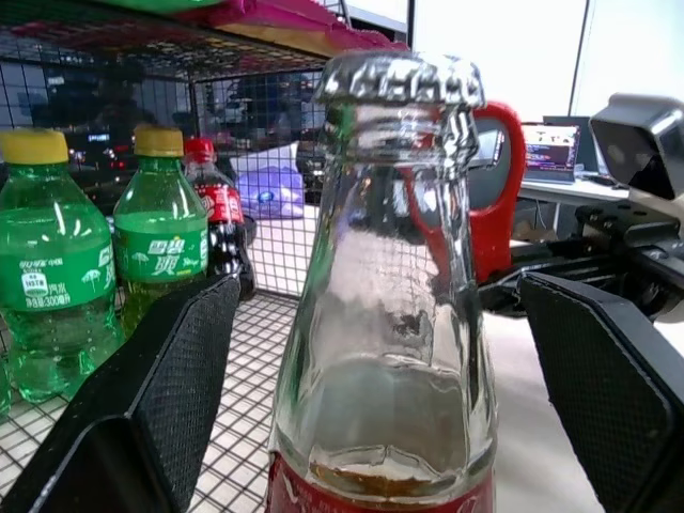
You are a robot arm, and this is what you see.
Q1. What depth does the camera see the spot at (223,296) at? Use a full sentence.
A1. The spot at (223,296) appears at a camera distance of 0.094 m.

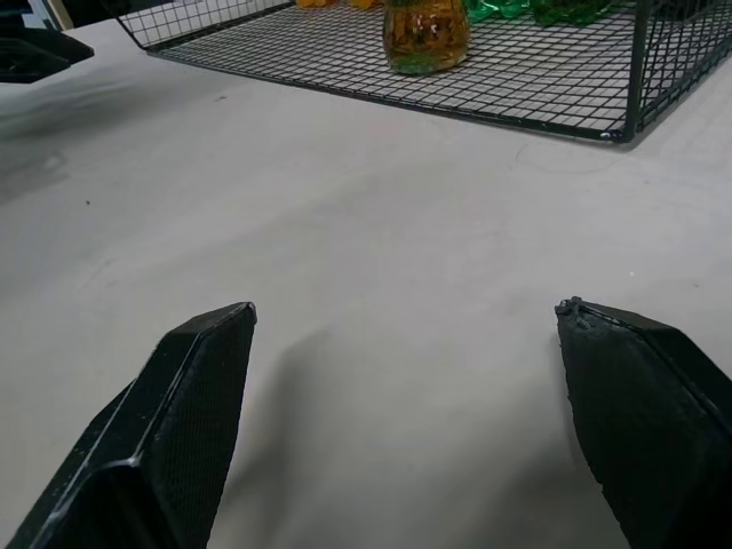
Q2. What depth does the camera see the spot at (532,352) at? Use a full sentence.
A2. The spot at (532,352) appears at a camera distance of 0.110 m.

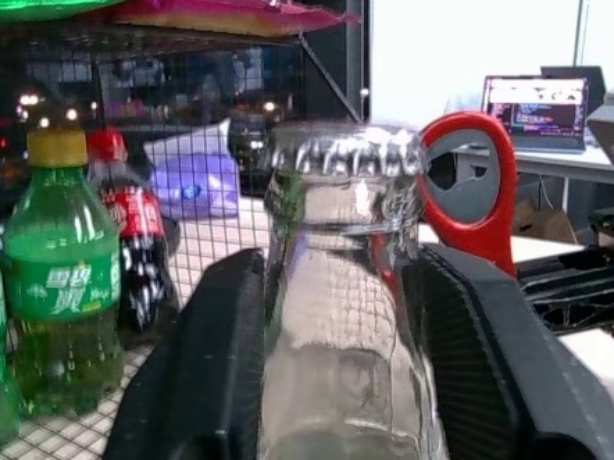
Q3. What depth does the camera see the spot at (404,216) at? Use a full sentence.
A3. The spot at (404,216) appears at a camera distance of 0.088 m.

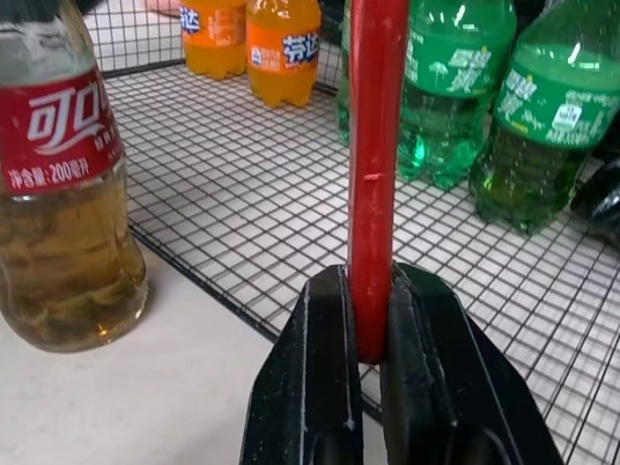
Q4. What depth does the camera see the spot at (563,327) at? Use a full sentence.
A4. The spot at (563,327) appears at a camera distance of 0.217 m.

